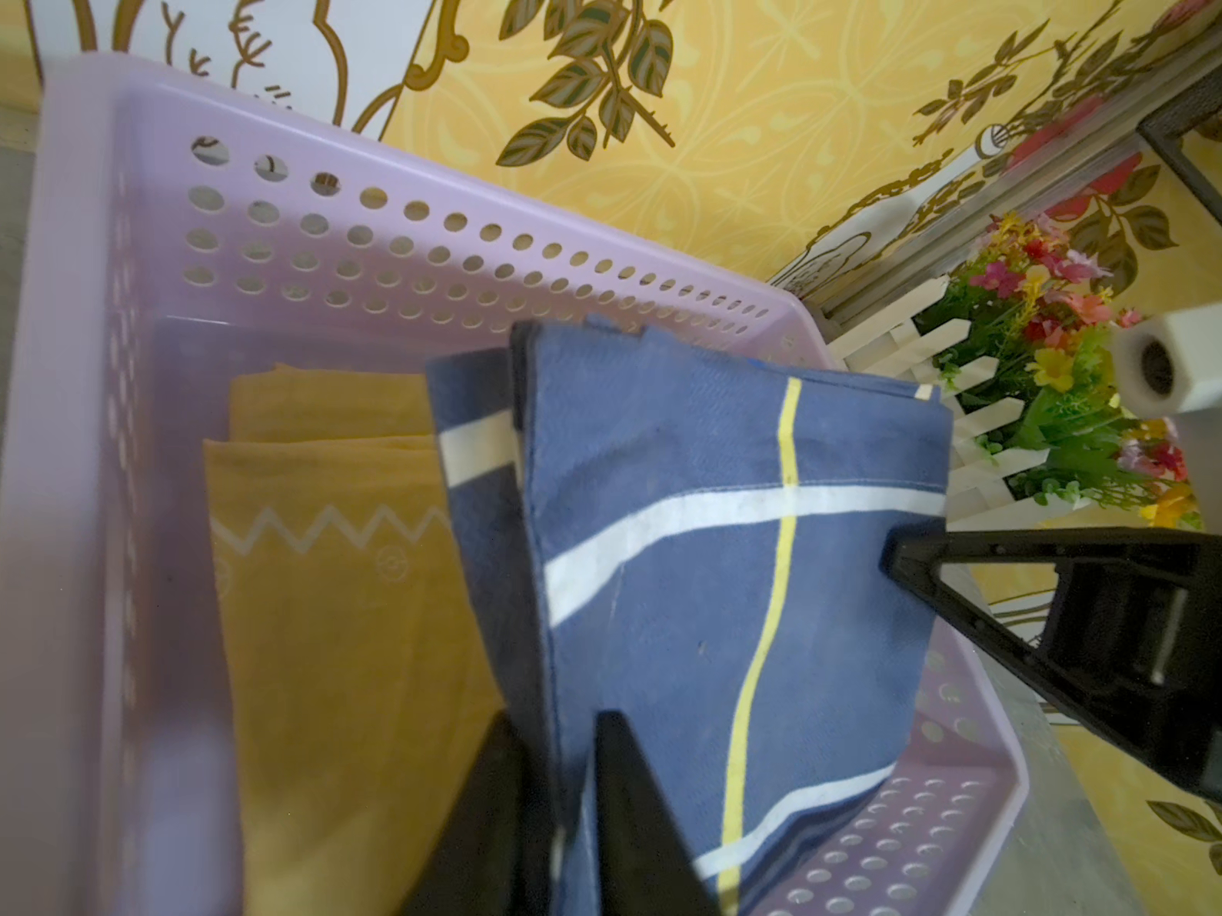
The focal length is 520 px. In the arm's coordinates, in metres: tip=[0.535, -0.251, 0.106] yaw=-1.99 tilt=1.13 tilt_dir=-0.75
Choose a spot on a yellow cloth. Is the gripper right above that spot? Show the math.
Yellow cloth: pixel (361, 681)
Going straight down, the gripper lands at: (402, 758)
Gap right in the image ~ -0.016 m
Gap up in the image ~ 0.018 m
Image right, in the arm's axes = (cos(yaw), sin(yaw)) = (cos(-1.99), sin(-1.99)) = (-0.407, -0.913)
Image up, in the arm's axes = (-sin(yaw), cos(yaw)) = (0.913, -0.407)
Move = gap right * image right + gap up * image up = -0.016 * (-0.407, -0.913) + 0.018 * (0.913, -0.407) = (0.023, 0.007) m
Target = tip + move = (0.535, -0.251) + (0.023, 0.007) = (0.558, -0.244) m
Distance to move = sqrt(0.023**2 + 0.007**2) = 0.024 m
Lined up (within 0.02 m)? 0.024 >= 0.02, so no
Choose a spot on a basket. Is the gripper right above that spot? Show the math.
Basket: pixel (238, 238)
Going straight down, the gripper lands at: (402, 758)
Gap right in the image ~ -0.083 m
Gap up in the image ~ 0.132 m
Image right, in the arm's axes = (cos(yaw), sin(yaw)) = (cos(-1.99), sin(-1.99)) = (-0.407, -0.913)
Image up, in the arm's axes = (-sin(yaw), cos(yaw)) = (0.913, -0.407)
Move = gap right * image right + gap up * image up = -0.083 * (-0.407, -0.913) + 0.132 * (0.913, -0.407) = (0.154, 0.022) m
Target = tip + move = (0.535, -0.251) + (0.154, 0.022) = (0.689, -0.229) m
Distance to move = sqrt(0.154**2 + 0.022**2) = 0.156 m
Lined up (within 0.02 m)? 0.156 >= 0.02, so no
